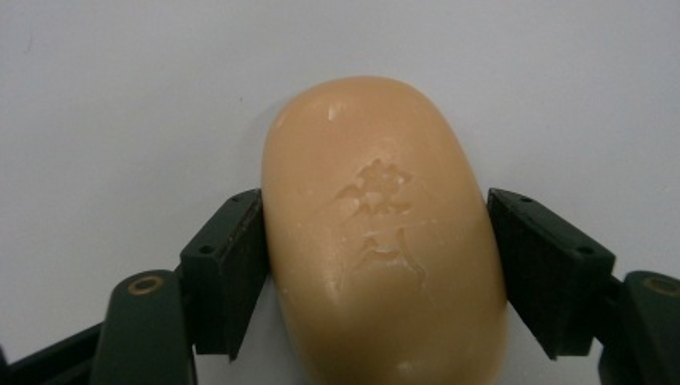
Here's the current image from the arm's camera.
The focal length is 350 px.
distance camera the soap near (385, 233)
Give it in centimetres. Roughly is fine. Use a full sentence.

The distance from the camera to the soap near (385, 233) is 8 centimetres.

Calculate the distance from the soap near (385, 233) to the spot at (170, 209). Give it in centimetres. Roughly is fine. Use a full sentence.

A straight line from the soap near (385, 233) to the spot at (170, 209) would be 7 centimetres long.

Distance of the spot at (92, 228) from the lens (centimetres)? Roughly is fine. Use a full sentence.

Measured from the camera, the spot at (92, 228) is 11 centimetres away.

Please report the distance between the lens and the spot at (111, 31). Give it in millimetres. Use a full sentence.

The spot at (111, 31) has a depth from the camera of 125 millimetres.

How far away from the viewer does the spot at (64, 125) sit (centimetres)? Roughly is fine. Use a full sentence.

The camera sees the spot at (64, 125) at a depth of 12 centimetres.

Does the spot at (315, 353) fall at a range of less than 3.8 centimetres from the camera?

No.

